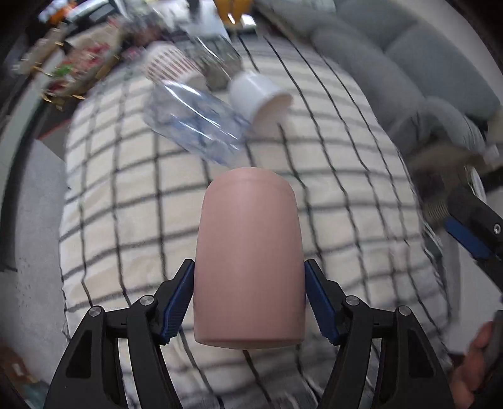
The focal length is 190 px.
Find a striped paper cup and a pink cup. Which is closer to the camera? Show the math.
Striped paper cup: at (170, 64), depth ≈ 19.3 cm
Pink cup: at (248, 261), depth ≈ 9.1 cm
Compare the depths: 9.1 < 19.3
Answer: pink cup
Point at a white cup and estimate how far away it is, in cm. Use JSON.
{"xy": [261, 96], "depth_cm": 18.3}
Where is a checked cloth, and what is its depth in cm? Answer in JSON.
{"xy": [339, 176], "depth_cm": 23.9}
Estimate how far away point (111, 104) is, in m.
0.230
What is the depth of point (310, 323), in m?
0.187
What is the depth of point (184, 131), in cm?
17.2
